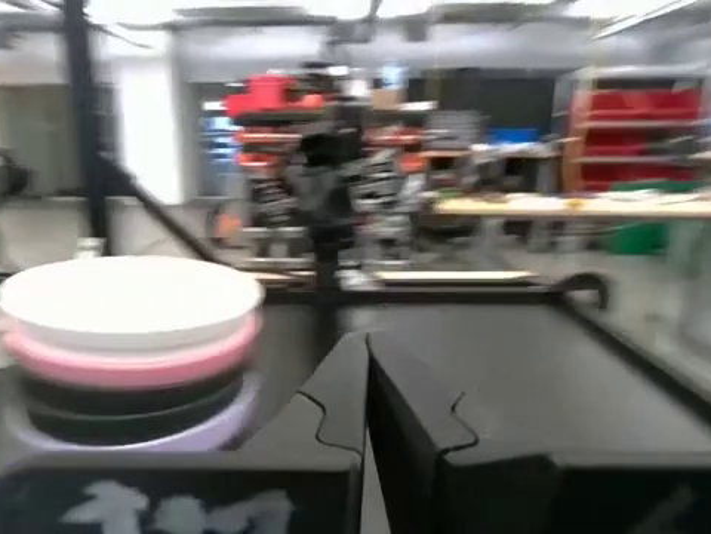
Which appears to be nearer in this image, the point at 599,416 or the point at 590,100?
the point at 599,416

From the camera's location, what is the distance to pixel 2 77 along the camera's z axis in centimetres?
451.0

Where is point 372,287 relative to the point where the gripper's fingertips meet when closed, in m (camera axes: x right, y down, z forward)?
(0.025, 0.014, 0.686)

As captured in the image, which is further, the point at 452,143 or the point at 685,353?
the point at 452,143

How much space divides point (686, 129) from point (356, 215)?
420.1 centimetres

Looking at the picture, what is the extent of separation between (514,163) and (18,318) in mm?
3974

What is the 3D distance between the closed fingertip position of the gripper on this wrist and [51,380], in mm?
209

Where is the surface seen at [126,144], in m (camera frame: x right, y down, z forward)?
(-2.470, -1.318, 4.968)

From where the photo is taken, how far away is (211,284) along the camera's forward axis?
12.83 inches

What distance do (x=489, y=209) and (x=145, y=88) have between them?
13.203ft

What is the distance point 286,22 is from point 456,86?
6.416 ft

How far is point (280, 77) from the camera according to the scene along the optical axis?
2.455 m

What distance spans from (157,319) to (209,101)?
5180mm

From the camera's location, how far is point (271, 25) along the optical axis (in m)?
4.774

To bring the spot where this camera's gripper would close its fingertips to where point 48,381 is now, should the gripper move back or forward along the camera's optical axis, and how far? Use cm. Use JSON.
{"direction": "forward", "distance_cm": 12.8}

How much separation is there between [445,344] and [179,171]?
16.383 ft

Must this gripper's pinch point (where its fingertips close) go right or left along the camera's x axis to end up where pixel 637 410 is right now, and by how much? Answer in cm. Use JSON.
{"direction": "right", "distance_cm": 26.6}

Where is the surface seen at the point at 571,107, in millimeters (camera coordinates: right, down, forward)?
(1656, -1232, 3840)

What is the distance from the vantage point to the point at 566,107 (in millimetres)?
3949

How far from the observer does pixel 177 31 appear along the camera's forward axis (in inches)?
187.13

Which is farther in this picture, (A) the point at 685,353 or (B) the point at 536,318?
(A) the point at 685,353

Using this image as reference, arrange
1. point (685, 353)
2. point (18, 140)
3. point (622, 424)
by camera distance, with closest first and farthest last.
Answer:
point (622, 424) < point (685, 353) < point (18, 140)

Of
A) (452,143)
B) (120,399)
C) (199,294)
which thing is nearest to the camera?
(120,399)

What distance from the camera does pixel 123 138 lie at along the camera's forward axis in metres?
4.950

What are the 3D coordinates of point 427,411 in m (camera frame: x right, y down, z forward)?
(0.010, 0.020, 0.069)

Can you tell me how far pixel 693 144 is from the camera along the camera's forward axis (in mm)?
3850

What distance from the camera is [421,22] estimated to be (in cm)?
465.4
